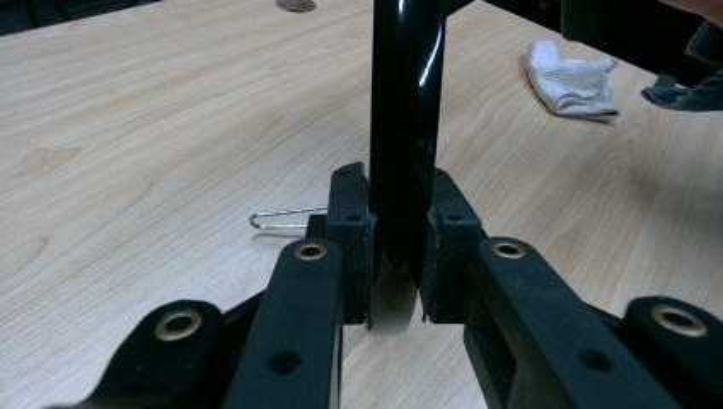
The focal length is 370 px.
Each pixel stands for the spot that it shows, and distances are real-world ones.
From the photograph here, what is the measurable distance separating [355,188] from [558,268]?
0.200m

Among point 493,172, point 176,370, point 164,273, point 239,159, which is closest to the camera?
point 176,370

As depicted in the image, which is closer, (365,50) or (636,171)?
(636,171)

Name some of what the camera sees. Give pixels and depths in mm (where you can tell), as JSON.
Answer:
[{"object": "black lacquered tray", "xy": [408, 128], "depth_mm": 82}, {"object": "small wire clip", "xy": [285, 218]}]

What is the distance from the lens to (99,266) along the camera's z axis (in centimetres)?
20.3

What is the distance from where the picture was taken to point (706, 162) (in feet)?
1.125

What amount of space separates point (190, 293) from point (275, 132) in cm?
14.5

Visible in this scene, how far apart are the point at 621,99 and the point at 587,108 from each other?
0.077 m

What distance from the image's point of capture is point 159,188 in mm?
244

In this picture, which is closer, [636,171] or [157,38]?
[636,171]

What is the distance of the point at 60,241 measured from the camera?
0.689ft

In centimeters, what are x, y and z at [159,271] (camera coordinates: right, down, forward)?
(-11.3, 3.8, 20.6)

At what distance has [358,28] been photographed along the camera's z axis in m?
0.430

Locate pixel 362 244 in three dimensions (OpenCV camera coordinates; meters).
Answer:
(0.000, 0.009, 0.083)

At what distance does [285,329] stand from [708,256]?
338 millimetres

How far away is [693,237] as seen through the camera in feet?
0.912

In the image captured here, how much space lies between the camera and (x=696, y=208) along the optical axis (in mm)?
299

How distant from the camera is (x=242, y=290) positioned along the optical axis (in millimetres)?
206
